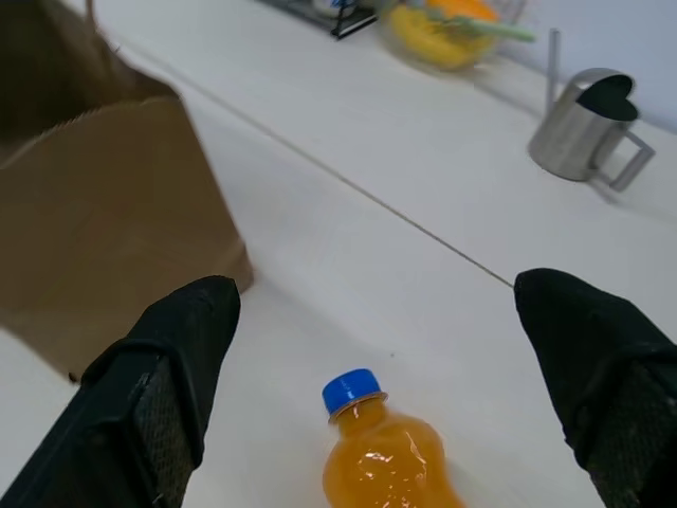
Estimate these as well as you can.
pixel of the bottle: (383, 458)
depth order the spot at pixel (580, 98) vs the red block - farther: no red block in this image
